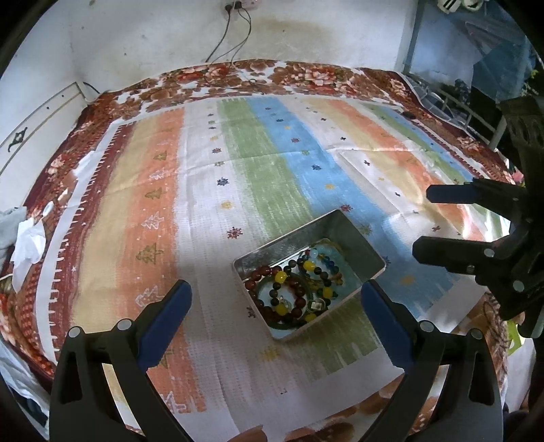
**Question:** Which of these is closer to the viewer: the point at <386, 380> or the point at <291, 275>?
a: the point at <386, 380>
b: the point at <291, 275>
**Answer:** a

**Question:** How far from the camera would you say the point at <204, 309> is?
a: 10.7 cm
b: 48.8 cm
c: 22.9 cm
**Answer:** c

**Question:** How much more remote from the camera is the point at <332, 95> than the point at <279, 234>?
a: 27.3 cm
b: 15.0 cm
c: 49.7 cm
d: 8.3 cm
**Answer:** c

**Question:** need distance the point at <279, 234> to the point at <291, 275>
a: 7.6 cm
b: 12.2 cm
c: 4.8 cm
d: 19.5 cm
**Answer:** a

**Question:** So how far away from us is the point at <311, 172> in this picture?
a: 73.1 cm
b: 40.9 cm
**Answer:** b

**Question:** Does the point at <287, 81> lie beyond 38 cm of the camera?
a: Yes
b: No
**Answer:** a

